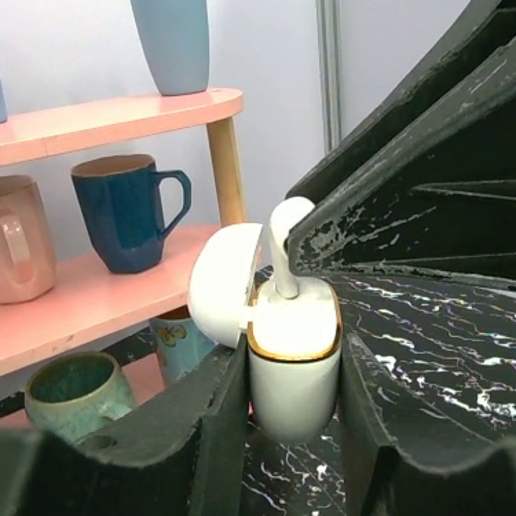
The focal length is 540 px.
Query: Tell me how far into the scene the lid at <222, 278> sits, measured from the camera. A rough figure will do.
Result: 12 centimeters
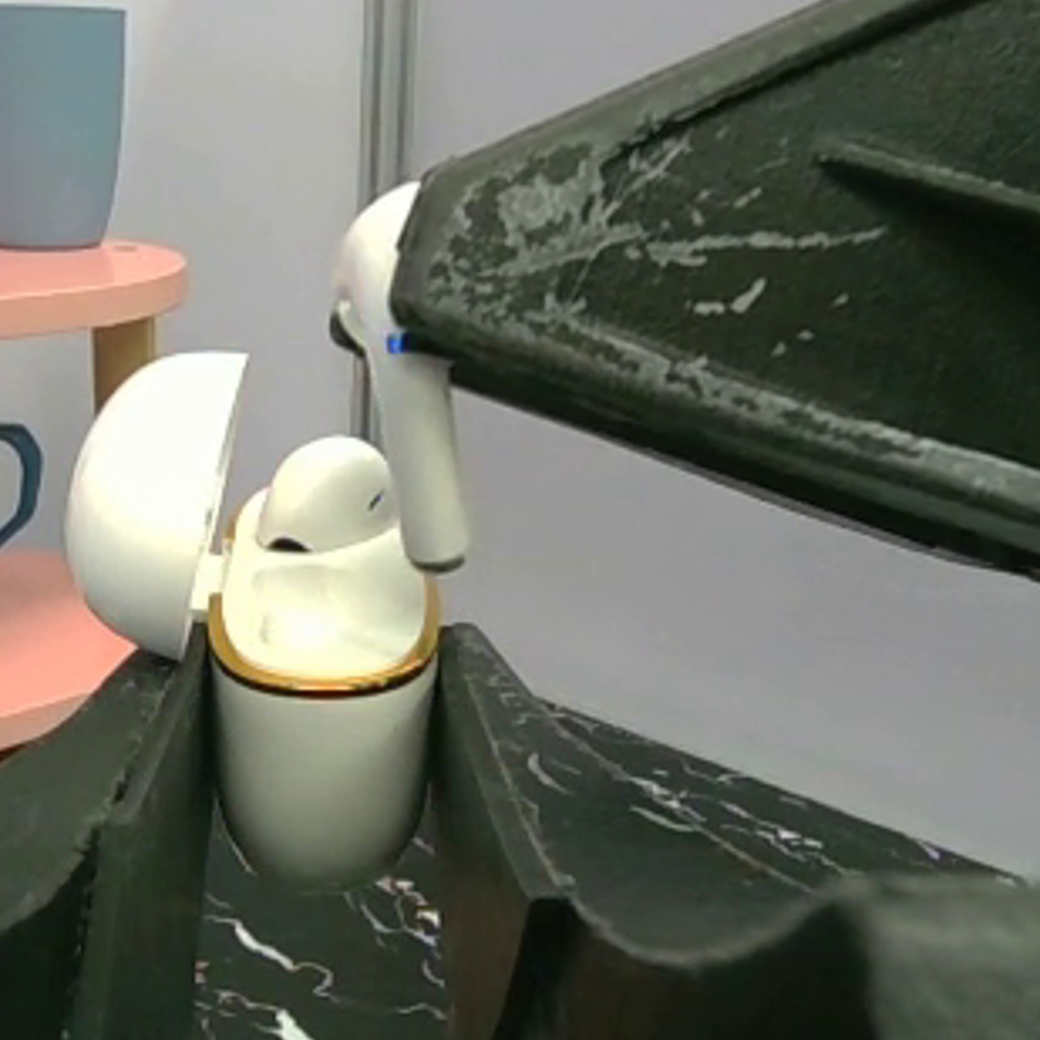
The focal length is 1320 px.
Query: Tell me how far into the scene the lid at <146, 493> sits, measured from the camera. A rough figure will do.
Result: 12 centimeters
